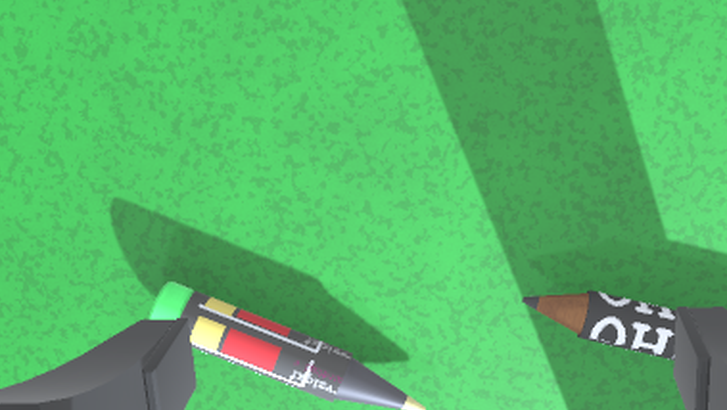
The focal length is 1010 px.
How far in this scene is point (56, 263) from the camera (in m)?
0.36

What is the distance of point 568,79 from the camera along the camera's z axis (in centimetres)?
30.9

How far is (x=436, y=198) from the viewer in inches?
12.92

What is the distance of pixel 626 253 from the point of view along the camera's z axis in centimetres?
32.3

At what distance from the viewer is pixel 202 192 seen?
341mm
